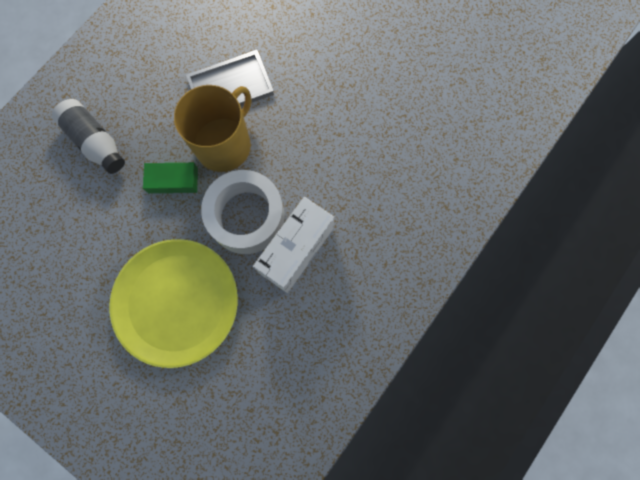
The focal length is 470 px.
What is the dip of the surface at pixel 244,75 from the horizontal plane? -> about 0°
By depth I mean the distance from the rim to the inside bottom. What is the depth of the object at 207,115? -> about 9.4cm
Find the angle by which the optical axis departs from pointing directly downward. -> about 12°
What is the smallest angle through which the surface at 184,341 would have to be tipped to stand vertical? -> about 90°
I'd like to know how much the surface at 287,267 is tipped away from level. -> about 0°
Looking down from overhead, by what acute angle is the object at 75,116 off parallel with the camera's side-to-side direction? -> about 47°
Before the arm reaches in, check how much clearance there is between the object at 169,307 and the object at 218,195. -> about 1.4cm
